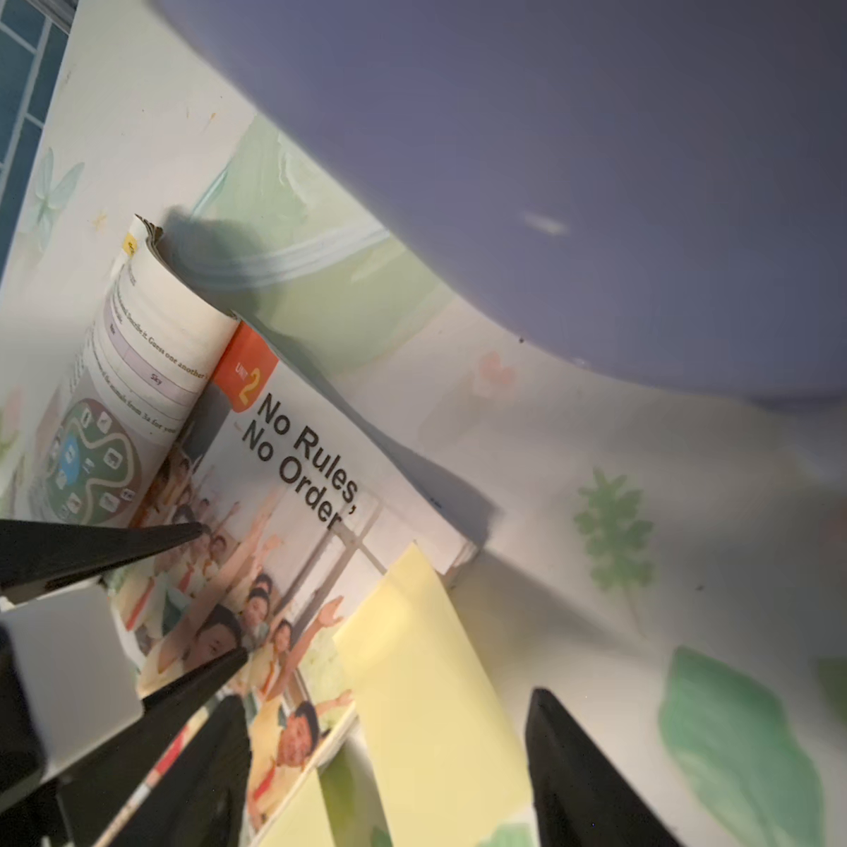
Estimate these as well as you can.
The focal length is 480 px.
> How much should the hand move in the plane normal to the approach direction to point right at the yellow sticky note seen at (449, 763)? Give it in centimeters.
right: 2.3 cm; down: 6.6 cm
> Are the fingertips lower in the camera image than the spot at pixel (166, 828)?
no
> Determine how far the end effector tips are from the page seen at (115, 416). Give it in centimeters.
around 20.8 cm
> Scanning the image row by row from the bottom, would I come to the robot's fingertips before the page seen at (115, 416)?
yes
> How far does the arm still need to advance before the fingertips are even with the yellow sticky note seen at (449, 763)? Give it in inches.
around 1.2 in
